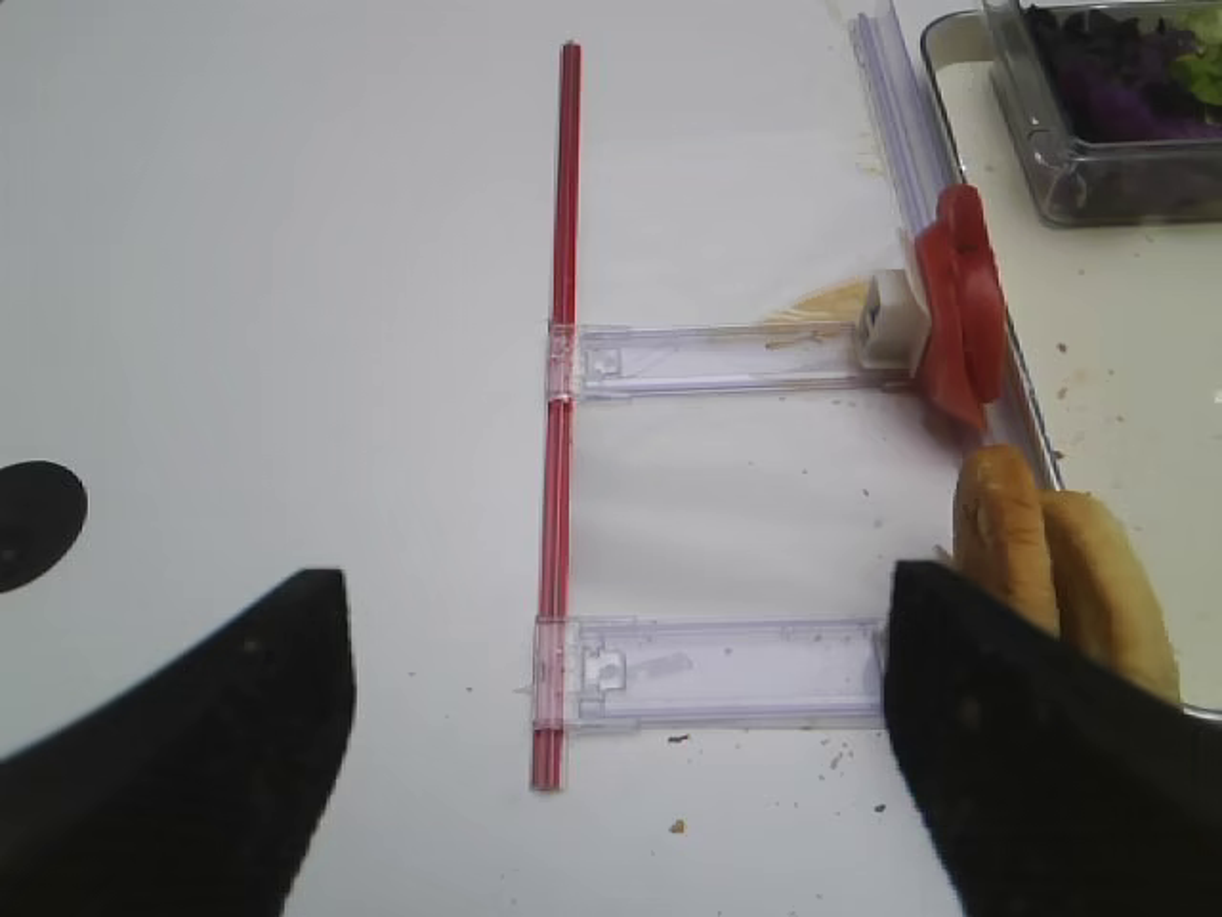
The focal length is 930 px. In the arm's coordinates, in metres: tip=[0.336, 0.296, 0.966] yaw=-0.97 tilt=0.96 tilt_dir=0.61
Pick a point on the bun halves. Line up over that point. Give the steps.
Bun halves: at (1060, 562)
Going straight down, the gripper lands at: (624, 873)
Gap right in the image ≈ 0.122 m
Gap up in the image ≈ 0.064 m
Image right, in the arm's axes = (cos(yaw), sin(yaw)) = (cos(-0.97), sin(-0.97)) = (0.565, -0.825)
Image up, in the arm's axes = (-sin(yaw), cos(yaw)) = (0.825, 0.565)
Move = gap right × image right + gap up × image up = 0.122 × (0.565, -0.825) + 0.064 × (0.825, 0.565) = (0.122, -0.064) m
Target = tip + move = (0.336, 0.296) + (0.122, -0.064) = (0.458, 0.232) m
Length of the move = √(0.122² + (-0.064)²) = 0.138 m
Lined up before the move (within 0.02 m)? 0.138 ≥ 0.02, so no
